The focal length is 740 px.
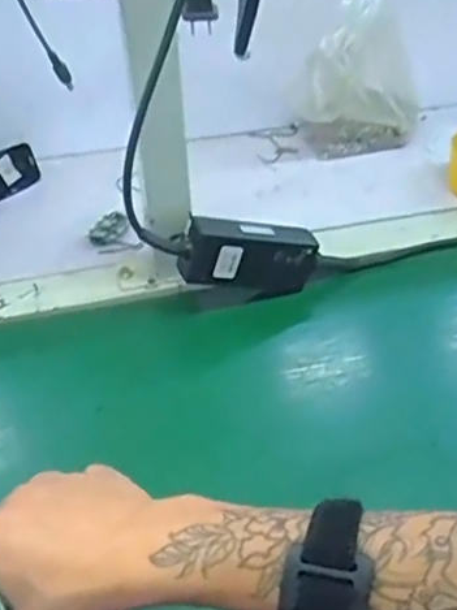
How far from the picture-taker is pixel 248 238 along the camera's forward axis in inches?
24.23

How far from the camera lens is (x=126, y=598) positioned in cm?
30.4

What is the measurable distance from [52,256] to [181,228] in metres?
0.151

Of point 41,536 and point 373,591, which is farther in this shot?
point 41,536

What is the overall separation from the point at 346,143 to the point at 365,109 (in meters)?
0.055

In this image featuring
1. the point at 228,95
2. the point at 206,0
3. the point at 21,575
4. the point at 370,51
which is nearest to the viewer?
the point at 21,575

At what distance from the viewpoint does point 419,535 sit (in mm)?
284

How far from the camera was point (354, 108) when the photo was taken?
80.8 centimetres

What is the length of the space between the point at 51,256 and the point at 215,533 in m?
0.452

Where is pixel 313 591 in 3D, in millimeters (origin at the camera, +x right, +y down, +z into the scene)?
(33, 111, 280)

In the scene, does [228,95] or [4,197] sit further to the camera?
[228,95]

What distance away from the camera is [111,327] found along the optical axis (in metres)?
0.842

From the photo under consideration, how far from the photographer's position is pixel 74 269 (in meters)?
0.686

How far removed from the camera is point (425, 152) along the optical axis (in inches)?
34.41

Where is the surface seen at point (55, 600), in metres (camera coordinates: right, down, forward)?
(-0.074, 0.127, 0.316)

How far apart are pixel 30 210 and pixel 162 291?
0.190 metres

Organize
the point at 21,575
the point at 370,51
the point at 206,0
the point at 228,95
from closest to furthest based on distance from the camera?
the point at 21,575, the point at 206,0, the point at 370,51, the point at 228,95

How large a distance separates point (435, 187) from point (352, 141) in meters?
0.110

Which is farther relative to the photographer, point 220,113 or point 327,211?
point 220,113

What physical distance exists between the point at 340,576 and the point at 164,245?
0.372 meters

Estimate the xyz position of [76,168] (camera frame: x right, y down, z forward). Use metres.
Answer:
(-0.161, -0.144, 0.814)

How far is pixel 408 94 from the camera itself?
33.28 inches

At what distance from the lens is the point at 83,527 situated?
1.067 feet
